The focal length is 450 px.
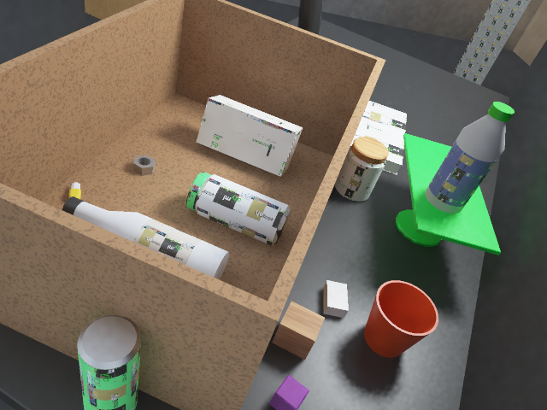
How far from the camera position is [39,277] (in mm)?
427

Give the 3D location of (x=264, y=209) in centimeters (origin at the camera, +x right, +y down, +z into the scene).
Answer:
(-1.3, 0.7, 66.4)

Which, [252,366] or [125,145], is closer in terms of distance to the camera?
[252,366]

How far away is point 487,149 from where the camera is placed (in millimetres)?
617

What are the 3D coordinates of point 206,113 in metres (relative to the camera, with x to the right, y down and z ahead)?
(-0.119, -0.163, 0.801)

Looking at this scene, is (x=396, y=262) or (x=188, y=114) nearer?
(x=396, y=262)

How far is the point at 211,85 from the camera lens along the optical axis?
927mm

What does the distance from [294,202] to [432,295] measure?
0.27m

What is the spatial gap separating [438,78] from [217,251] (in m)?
1.09

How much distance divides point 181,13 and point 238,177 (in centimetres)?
33.3

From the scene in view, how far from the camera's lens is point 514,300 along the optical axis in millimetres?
577

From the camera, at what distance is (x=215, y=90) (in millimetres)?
929

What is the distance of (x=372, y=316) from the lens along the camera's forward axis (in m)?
0.59

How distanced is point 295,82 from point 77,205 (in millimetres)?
461

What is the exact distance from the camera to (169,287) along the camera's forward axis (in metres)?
0.37

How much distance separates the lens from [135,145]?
80.6 centimetres

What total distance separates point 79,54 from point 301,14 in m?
0.43

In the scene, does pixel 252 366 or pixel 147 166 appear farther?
pixel 147 166

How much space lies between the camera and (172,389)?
0.47 meters

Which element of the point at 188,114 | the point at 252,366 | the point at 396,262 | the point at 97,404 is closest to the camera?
the point at 252,366

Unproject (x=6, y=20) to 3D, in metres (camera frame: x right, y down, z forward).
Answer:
(-1.427, -0.984, 2.405)

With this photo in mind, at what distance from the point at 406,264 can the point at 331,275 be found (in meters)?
0.14

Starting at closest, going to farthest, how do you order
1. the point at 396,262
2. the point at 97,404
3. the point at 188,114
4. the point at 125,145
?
the point at 97,404 < the point at 396,262 < the point at 125,145 < the point at 188,114
